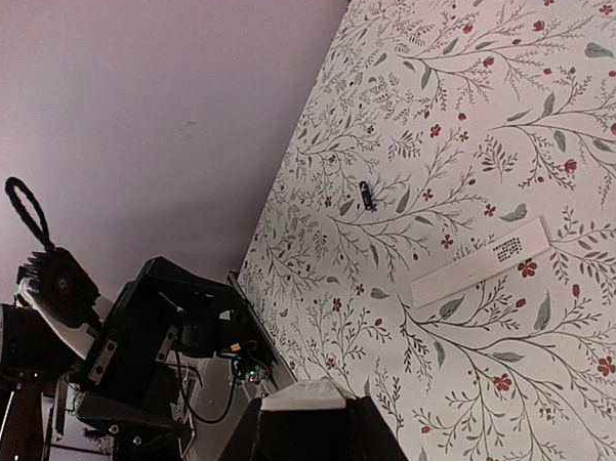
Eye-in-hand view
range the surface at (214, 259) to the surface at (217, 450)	432 mm
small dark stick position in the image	(367, 195)
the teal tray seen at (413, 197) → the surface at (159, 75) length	not in frame
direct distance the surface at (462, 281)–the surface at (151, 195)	618 mm
